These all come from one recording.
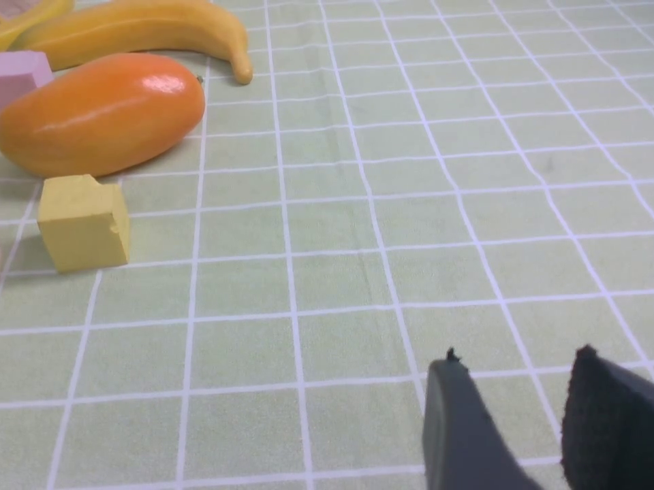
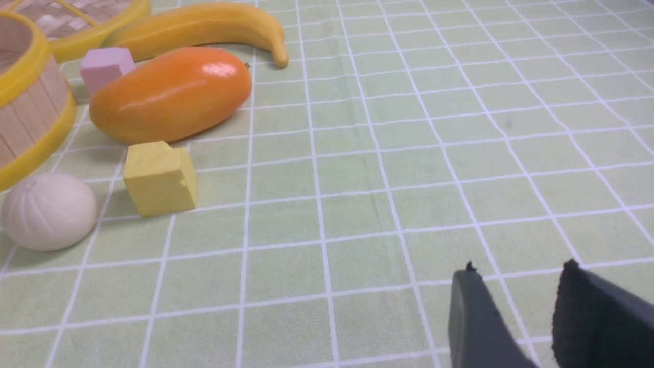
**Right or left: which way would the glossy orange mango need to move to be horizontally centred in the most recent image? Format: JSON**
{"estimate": "right"}

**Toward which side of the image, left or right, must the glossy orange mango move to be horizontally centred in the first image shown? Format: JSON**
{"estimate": "right"}

